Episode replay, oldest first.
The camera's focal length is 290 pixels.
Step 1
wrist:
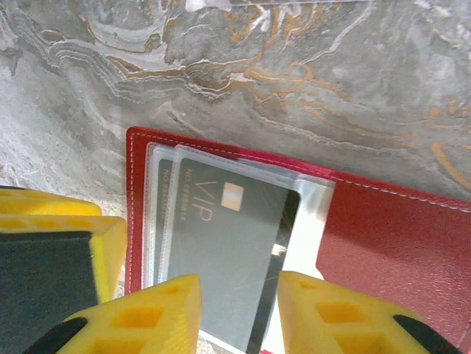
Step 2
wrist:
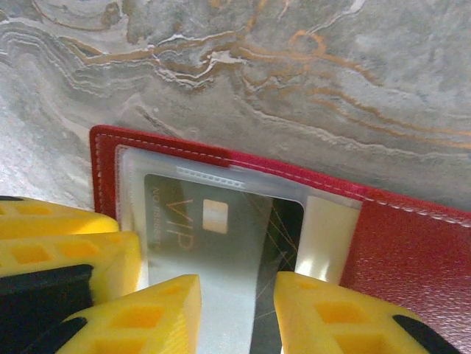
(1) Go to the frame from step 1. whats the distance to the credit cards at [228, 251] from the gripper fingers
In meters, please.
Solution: 0.042 meters
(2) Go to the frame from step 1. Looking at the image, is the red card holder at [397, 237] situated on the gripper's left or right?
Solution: right
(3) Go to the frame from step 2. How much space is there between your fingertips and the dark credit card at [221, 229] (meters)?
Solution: 0.020 meters
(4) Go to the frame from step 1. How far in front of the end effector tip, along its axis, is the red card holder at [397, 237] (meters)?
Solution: 0.017 meters
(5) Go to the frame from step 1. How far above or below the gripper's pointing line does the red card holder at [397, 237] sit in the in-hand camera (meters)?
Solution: 0.006 meters up
